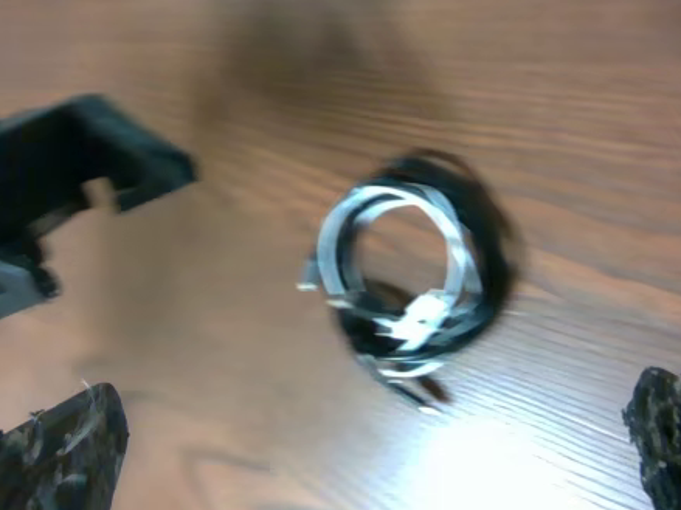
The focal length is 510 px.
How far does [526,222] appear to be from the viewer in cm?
27.5

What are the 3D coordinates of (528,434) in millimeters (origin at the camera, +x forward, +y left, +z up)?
(269, -102, -97)

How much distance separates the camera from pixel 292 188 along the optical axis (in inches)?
15.10

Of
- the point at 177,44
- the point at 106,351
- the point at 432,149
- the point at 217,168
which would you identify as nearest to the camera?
the point at 432,149

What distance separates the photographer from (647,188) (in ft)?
0.785

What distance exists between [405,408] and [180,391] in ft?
0.749

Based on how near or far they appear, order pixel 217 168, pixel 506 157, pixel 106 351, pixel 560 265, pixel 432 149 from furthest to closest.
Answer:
pixel 106 351 > pixel 217 168 > pixel 432 149 > pixel 506 157 > pixel 560 265

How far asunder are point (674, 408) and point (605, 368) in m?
0.183

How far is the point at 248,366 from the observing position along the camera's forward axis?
1.319 ft

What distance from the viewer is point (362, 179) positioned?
345 millimetres

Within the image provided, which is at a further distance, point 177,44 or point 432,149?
point 177,44

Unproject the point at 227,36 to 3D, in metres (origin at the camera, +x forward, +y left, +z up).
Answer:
(0.443, 0.099, 0.192)

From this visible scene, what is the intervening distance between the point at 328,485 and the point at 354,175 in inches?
8.44

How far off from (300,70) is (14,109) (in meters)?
0.540

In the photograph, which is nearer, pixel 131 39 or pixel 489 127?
pixel 489 127

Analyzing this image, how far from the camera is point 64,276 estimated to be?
1.948 feet

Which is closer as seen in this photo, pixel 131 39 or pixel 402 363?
pixel 402 363

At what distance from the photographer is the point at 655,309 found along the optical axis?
235 mm

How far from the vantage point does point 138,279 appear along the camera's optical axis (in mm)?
501

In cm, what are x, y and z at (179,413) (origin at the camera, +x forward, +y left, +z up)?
(45.2, 14.1, -13.9)

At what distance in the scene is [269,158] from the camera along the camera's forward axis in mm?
401

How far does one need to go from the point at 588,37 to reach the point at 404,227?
14.9 centimetres

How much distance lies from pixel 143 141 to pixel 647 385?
246mm
